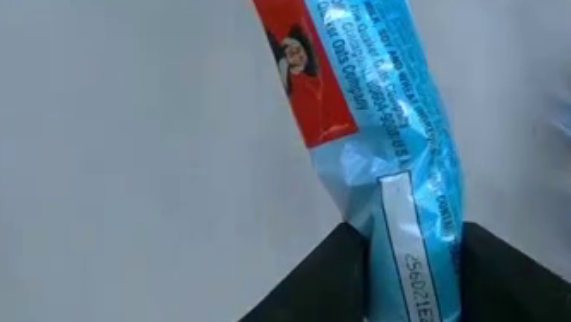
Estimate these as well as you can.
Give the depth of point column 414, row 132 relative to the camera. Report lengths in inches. 3.6 in
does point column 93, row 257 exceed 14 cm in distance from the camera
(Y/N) Y
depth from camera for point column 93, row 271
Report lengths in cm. 29.3 cm
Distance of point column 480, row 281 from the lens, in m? 0.080 m
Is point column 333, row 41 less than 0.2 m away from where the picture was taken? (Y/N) Y
